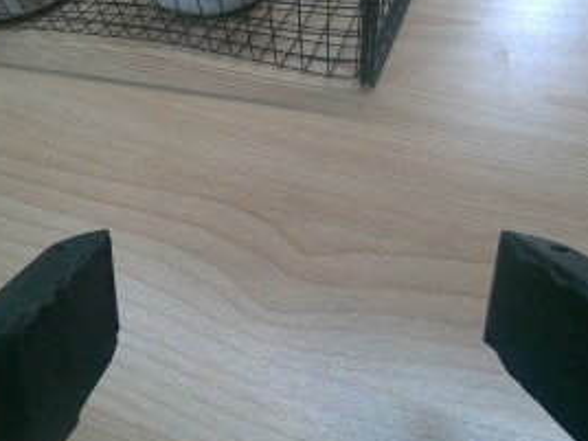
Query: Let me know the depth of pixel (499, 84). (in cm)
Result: Close to 22.0 cm.
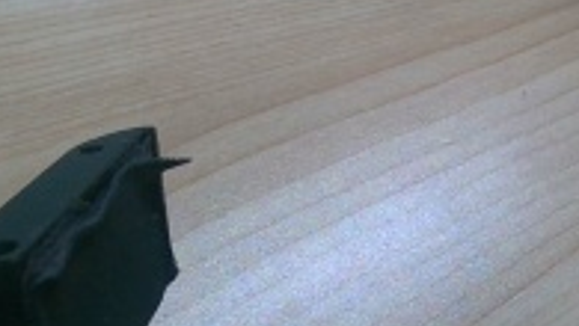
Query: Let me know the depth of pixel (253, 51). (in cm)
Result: Close to 18.9 cm.
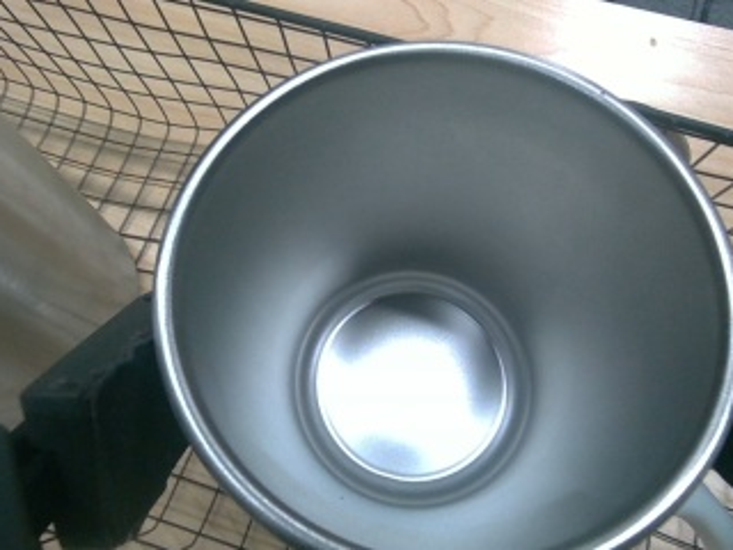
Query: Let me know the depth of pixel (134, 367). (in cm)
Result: Close to 6.6 cm.
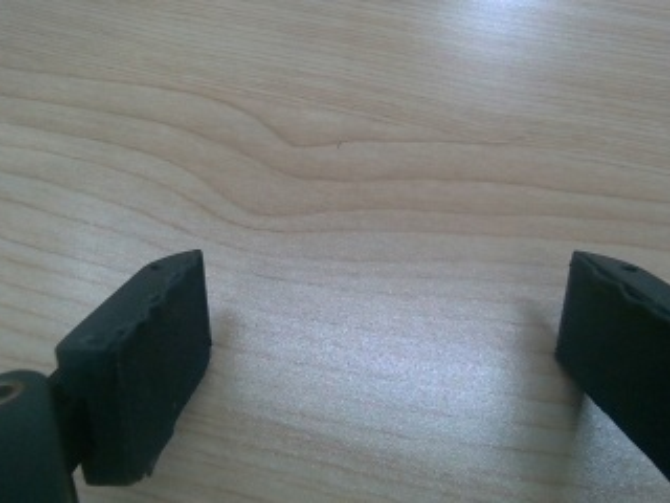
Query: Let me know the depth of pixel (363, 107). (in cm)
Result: Close to 13.8 cm.
